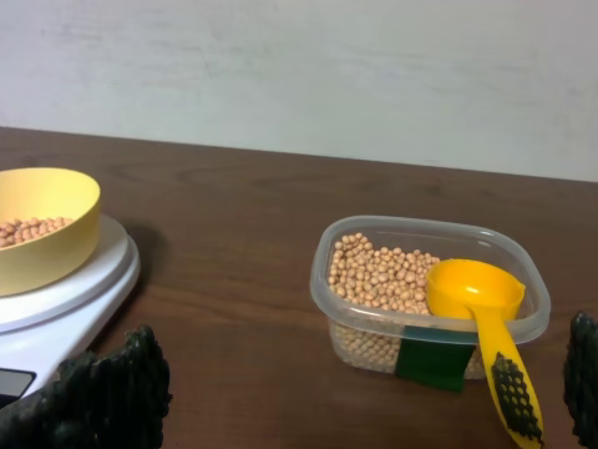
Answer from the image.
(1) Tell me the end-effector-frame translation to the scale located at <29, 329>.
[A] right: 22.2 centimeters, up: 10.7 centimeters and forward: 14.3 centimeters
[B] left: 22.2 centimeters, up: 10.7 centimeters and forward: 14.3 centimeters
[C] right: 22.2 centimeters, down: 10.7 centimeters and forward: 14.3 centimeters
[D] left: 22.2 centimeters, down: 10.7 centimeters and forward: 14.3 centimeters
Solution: D
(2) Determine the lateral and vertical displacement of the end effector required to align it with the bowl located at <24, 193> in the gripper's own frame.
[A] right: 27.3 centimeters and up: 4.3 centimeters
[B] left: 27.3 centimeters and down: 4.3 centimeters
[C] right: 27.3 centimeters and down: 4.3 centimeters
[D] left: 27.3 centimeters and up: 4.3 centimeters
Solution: B
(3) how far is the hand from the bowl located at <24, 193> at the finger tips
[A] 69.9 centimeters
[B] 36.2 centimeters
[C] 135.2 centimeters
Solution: B
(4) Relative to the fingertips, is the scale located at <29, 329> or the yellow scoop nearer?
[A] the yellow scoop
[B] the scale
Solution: A
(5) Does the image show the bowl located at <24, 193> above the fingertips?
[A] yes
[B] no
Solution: A
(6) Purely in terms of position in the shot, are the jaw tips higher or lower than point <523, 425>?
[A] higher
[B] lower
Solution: A
